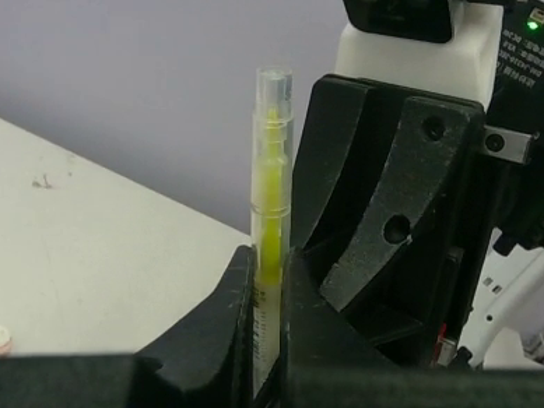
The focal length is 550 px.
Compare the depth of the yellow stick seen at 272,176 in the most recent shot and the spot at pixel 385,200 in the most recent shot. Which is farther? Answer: the spot at pixel 385,200 in the most recent shot
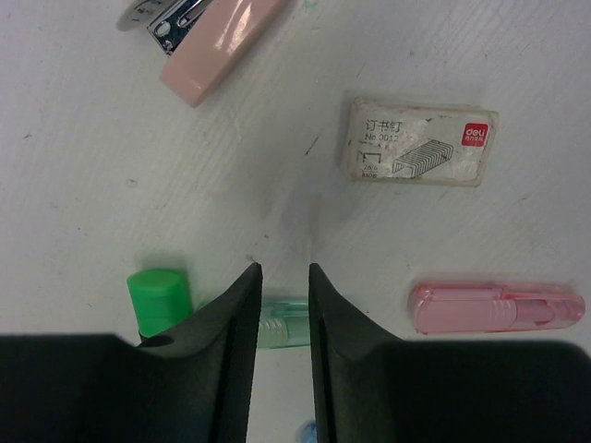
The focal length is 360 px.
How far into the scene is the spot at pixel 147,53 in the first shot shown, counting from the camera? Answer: 29.9 inches
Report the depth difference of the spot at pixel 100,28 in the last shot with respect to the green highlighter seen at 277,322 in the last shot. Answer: -1.8 inches
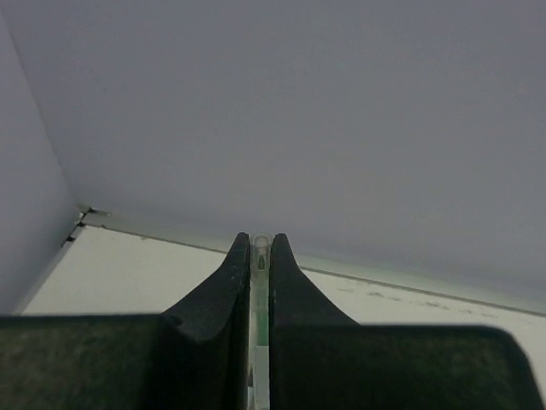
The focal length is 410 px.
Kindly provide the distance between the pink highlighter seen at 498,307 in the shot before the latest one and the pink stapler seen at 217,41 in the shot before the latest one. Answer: 6.7 inches
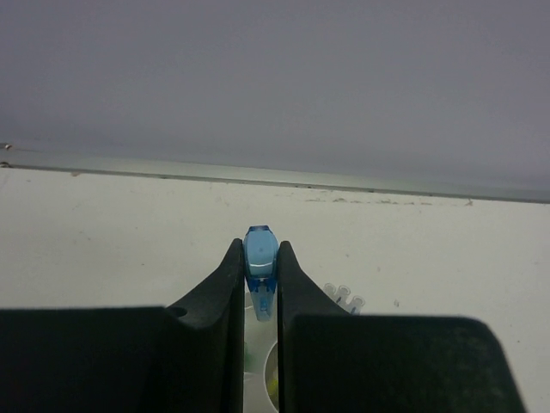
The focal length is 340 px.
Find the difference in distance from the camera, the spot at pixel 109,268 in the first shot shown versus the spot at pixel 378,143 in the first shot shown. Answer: 17.9 inches
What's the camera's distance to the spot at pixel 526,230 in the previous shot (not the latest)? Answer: 18.8 inches
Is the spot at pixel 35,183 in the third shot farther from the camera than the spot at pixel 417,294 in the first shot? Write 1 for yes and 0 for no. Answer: 1
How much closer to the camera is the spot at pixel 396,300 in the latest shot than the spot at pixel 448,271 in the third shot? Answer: 5.7 inches
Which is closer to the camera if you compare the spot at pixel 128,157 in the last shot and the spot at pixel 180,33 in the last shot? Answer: the spot at pixel 180,33 in the last shot
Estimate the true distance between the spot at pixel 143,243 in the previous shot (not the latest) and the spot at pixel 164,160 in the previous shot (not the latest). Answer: 5.1 inches
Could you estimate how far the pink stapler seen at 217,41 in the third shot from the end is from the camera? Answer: 4.6 inches
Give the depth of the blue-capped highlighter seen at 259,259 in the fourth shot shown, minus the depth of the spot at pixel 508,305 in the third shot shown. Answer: -16.0 inches
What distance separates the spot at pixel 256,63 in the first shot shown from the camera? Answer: 28.6 inches
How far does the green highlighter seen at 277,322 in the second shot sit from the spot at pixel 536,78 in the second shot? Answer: 6.1 inches
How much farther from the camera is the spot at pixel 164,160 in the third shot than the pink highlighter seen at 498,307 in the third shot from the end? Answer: 14.2 inches
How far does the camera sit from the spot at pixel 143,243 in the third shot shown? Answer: 23.0 inches
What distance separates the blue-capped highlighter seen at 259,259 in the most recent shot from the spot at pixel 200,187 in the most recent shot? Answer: 12.1 inches
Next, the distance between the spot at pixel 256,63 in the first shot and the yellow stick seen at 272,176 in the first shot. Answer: 24.5 inches
